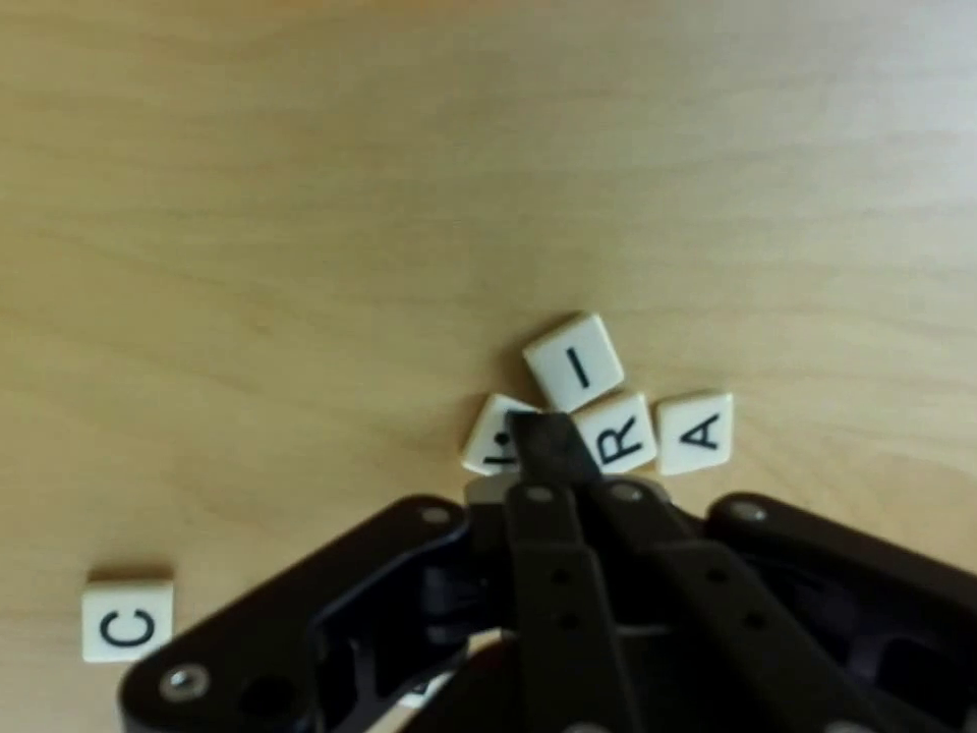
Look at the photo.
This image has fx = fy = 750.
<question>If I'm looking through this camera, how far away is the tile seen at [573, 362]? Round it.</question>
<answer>Approximately 7 in.</answer>
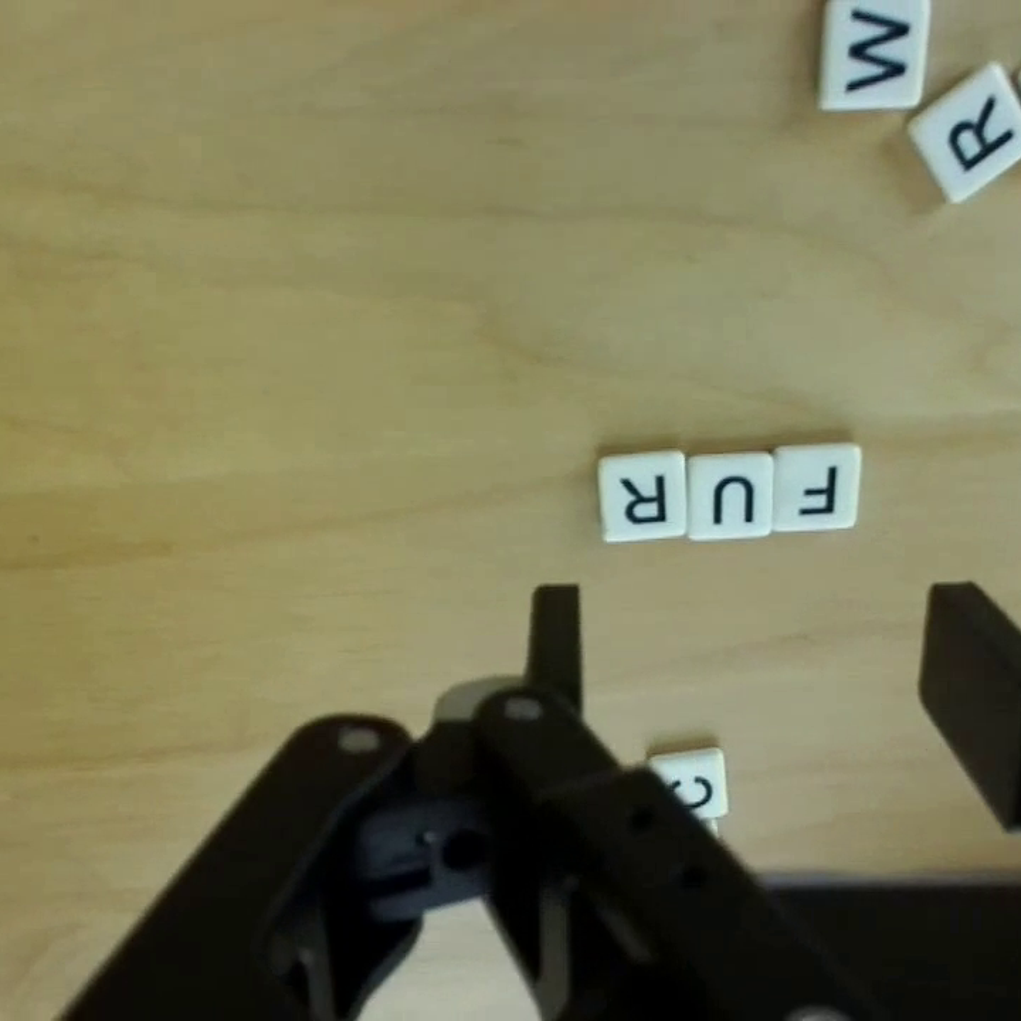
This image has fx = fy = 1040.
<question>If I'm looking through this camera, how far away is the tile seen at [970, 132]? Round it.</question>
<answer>Approximately 8 in.</answer>
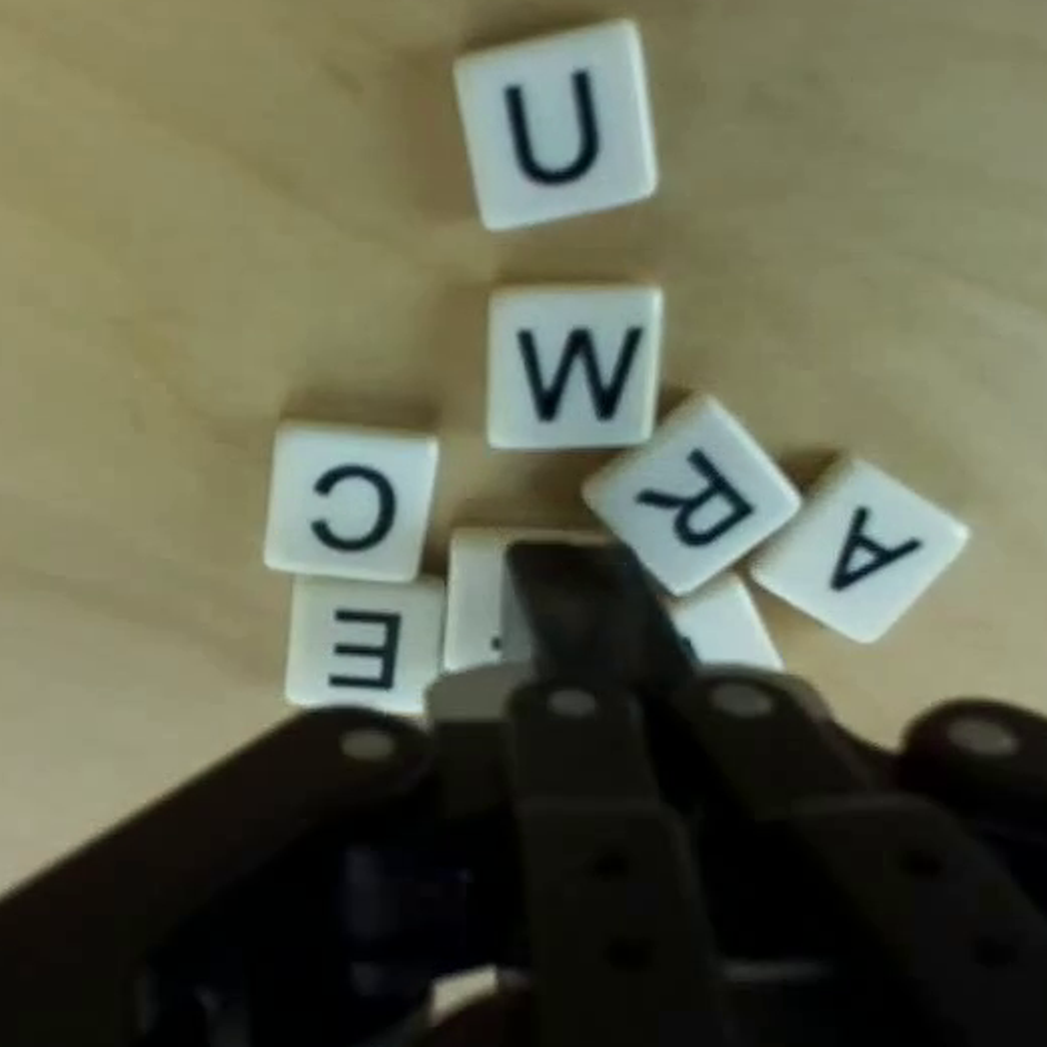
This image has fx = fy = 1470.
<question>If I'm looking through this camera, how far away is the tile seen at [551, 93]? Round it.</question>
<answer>Approximately 6 in.</answer>
